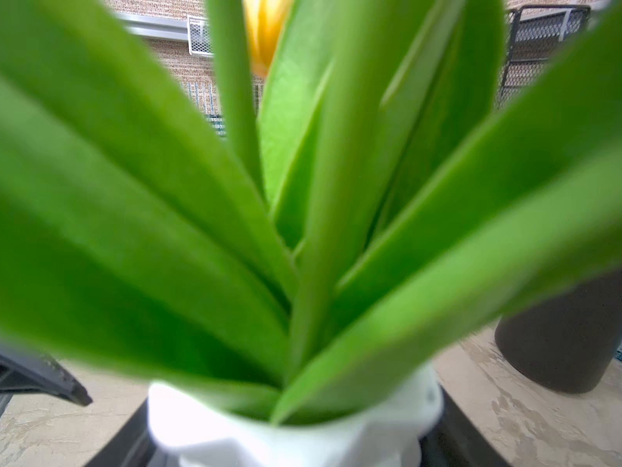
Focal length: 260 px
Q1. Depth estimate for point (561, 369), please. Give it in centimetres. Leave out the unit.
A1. 30.8

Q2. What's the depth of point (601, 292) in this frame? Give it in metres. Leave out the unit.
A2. 0.273

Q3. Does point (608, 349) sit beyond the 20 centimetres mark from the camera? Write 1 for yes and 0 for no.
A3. 1

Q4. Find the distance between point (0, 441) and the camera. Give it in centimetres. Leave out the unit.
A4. 23.2

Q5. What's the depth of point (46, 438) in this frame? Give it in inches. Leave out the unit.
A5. 9.4

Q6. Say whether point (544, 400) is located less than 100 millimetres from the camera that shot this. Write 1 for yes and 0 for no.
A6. 0

